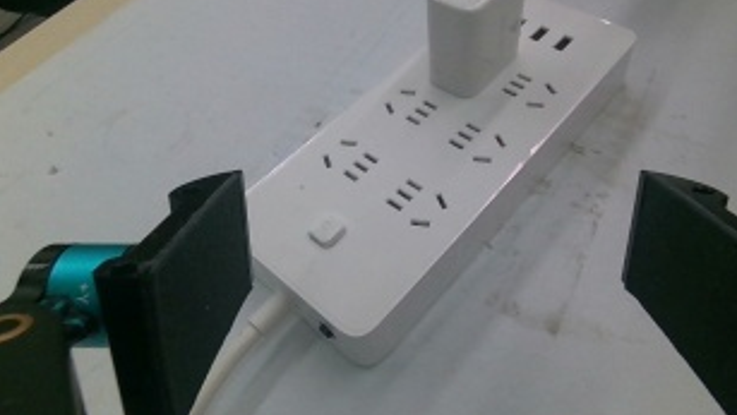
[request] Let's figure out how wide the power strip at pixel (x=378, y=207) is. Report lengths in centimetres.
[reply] About 9 centimetres.
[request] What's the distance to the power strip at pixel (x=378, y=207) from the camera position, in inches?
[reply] About 8 inches.
